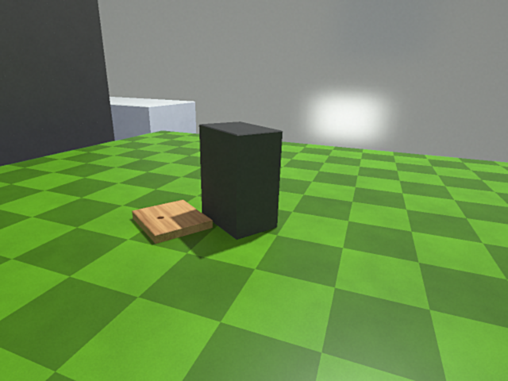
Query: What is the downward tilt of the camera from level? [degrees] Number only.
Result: 20
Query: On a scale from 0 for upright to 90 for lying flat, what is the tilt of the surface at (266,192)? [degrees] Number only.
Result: 0
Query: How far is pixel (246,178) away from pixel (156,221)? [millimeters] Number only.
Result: 93
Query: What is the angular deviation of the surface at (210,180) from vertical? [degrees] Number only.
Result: 0
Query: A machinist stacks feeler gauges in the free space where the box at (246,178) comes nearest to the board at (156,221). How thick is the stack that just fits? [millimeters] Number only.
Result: 5
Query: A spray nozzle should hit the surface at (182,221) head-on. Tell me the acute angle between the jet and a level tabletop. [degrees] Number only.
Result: 90
